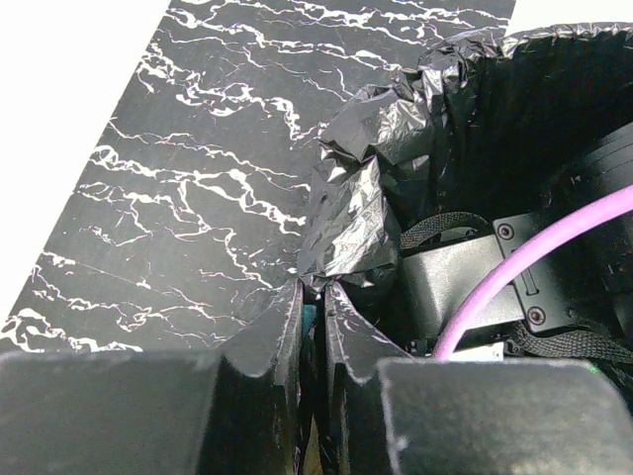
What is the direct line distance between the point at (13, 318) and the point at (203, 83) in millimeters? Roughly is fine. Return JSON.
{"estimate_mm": 348}
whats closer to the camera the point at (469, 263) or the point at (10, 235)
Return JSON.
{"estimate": "point at (469, 263)"}
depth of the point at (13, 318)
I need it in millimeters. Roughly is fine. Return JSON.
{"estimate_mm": 418}
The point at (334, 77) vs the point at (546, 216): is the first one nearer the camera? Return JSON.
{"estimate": false}
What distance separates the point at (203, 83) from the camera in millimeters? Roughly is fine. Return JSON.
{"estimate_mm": 487}
